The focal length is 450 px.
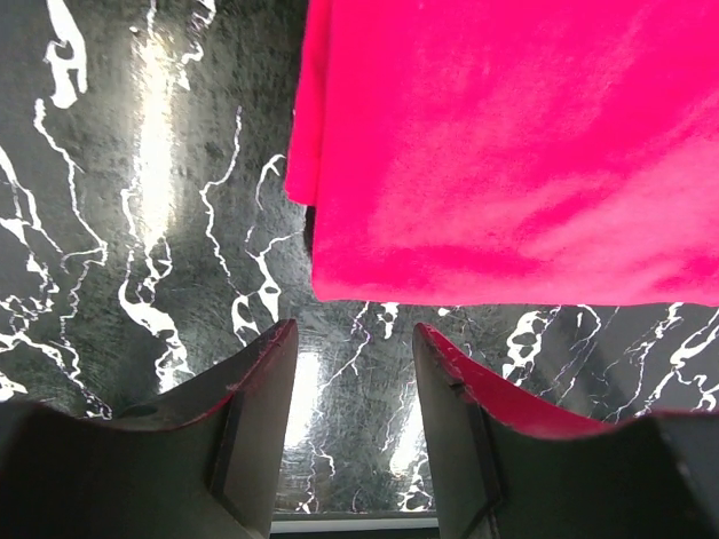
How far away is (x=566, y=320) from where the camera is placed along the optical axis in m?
0.274

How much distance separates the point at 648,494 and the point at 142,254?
0.713 ft

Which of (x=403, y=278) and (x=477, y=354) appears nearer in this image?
(x=403, y=278)

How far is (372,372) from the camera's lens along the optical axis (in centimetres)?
27.2

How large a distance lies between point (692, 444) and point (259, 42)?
0.185m

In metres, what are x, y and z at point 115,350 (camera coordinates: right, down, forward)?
(-0.131, 0.043, 0.236)

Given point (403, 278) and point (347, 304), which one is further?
point (347, 304)

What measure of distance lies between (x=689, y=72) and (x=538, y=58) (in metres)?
0.064

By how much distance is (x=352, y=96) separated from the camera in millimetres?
171

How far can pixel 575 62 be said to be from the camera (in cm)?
17.2

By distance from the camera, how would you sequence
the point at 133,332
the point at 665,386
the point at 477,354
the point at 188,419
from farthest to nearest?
1. the point at 665,386
2. the point at 477,354
3. the point at 133,332
4. the point at 188,419

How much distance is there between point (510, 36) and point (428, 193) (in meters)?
0.066

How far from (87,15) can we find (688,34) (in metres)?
0.226

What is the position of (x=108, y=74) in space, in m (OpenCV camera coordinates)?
(-0.097, -0.075, 0.171)

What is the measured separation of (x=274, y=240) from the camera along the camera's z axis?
0.713 feet

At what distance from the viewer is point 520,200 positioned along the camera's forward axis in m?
0.197

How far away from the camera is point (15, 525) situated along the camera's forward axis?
33 mm

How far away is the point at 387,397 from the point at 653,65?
22.0cm

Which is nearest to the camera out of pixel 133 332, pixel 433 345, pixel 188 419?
pixel 188 419

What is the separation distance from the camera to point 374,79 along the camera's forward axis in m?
0.168

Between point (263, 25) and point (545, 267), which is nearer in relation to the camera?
point (263, 25)

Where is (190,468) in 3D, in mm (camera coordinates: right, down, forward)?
(-22, 26, 57)

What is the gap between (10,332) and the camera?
22.1 cm
